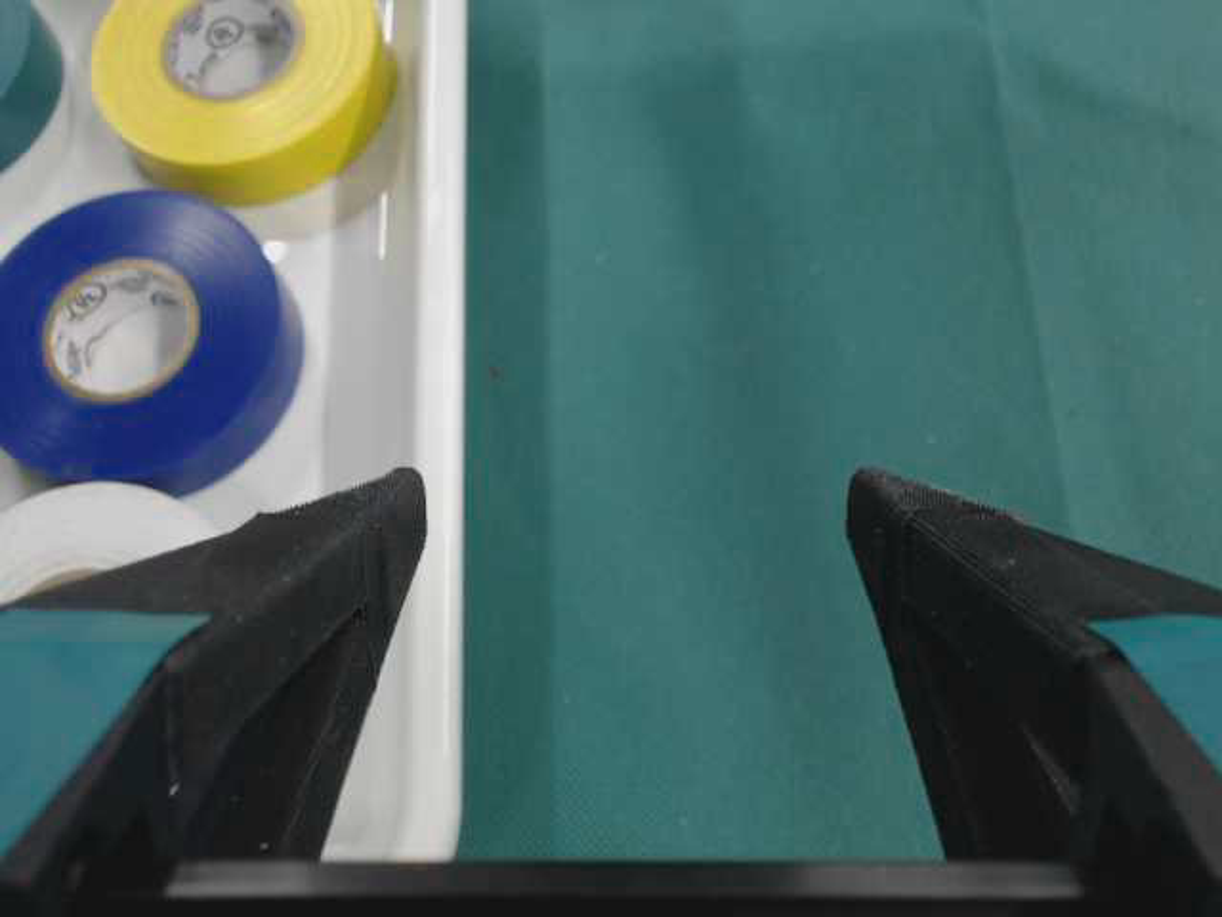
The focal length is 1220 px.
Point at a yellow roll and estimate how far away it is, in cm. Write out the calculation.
Location: (260, 132)
Edges: (98, 102), (388, 102)
Span in pixels = 388 - 98 = 290 px
Physical span ≈ 7.1 cm
Depth = focal length * physical span / span in pixels = 1220 * 7.1 / 290 = 29.9 cm
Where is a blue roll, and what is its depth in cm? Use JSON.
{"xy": [176, 434], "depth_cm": 26.9}
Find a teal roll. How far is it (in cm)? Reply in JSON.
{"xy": [31, 65], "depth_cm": 31.4}
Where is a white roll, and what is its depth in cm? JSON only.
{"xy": [69, 533], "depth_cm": 26.1}
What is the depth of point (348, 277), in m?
0.30
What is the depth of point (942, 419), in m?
0.28
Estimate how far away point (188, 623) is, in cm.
10.5
